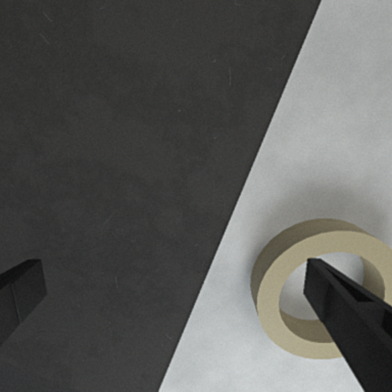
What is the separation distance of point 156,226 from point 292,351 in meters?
0.141

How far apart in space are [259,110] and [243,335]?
0.184m

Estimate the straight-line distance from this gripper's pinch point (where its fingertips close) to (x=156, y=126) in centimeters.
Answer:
10.9

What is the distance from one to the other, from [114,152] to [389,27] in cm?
19.4

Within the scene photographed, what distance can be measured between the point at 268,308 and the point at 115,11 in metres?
0.221

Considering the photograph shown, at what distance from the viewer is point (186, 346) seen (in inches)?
8.83

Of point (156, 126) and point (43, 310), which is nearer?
point (156, 126)

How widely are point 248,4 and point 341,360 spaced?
29.0 cm

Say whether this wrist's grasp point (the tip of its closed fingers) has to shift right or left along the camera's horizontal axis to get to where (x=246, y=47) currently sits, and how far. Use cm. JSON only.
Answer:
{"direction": "right", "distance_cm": 4.1}

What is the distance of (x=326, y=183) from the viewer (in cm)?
18.5

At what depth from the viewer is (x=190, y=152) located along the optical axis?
0.181 m

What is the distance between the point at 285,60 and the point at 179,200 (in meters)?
0.117

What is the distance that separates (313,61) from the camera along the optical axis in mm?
164

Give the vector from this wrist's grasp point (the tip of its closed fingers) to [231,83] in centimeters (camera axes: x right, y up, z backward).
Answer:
(3.2, 10.6, -6.3)

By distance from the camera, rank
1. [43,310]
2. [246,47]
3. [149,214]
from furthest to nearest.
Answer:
[43,310]
[149,214]
[246,47]

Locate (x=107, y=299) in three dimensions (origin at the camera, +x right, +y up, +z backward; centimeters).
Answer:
(-7.3, -8.5, -21.3)

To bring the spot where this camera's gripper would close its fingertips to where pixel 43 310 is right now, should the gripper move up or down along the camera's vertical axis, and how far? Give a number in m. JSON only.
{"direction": "down", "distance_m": 0.063}

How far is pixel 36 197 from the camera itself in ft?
0.623

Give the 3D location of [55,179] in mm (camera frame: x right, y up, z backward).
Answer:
(-101, 11, -186)

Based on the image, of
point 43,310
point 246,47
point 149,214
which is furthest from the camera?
point 43,310

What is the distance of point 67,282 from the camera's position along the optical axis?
20.9 cm

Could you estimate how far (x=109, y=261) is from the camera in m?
0.204

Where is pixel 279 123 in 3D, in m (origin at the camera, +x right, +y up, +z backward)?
(0.056, 0.050, -0.174)

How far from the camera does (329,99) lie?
170 millimetres

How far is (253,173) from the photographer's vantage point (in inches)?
7.23
